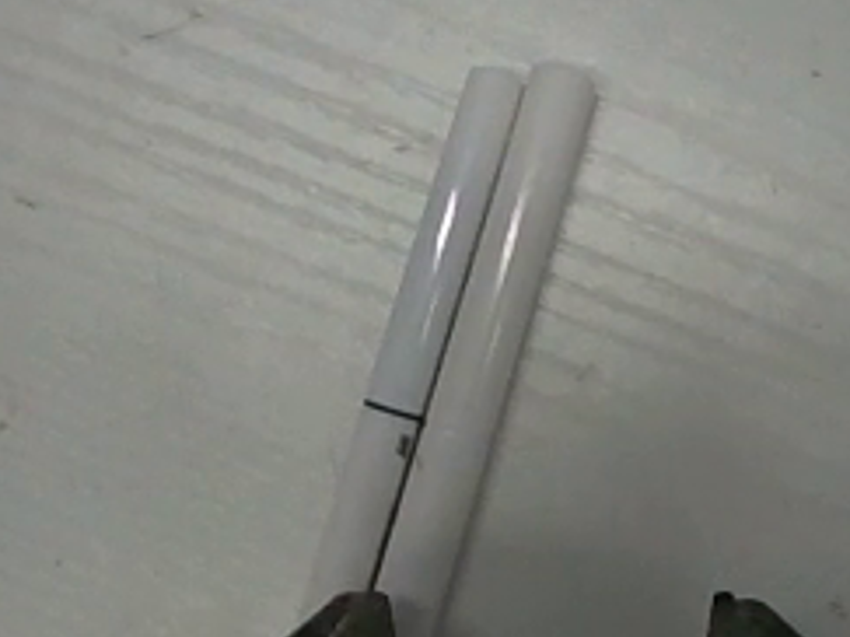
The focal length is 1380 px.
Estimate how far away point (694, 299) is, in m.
0.16
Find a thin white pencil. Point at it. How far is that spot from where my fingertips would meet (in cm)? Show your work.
Where the fingertips would meet: pixel (544, 629), depth ≈ 14.9 cm
Thin white pencil: pixel (561, 92), depth ≈ 15.9 cm
Forward = object depth - fingertip depth = 15.9 - 14.9 = 1.0 cm
Right of the fingertips ≈ 0.2 cm
Down from the fingertips ≈ -6.0 cm
Straight-line distance = sqrt(forward^2 + right^2 + down^2) = sqrt(1.0^2 + 0.2^2 + (-6.0)^2) = 6.1 cm
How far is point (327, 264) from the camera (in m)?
0.16
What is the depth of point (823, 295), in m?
0.16
